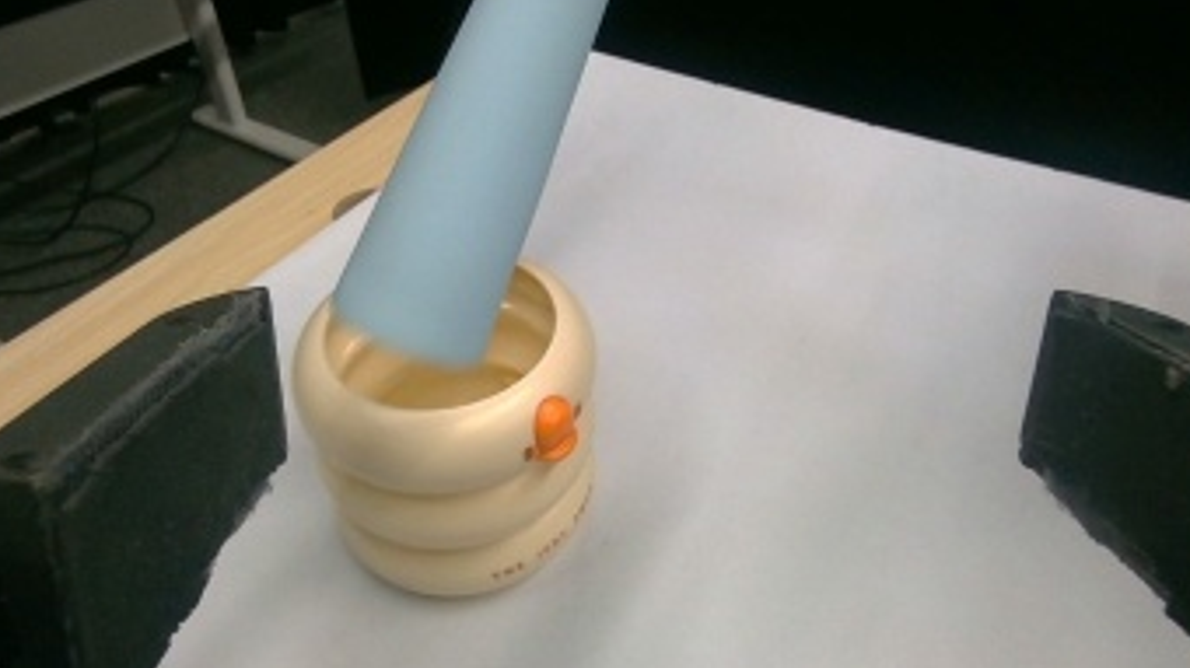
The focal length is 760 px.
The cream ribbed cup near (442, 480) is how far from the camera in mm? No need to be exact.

around 234 millimetres

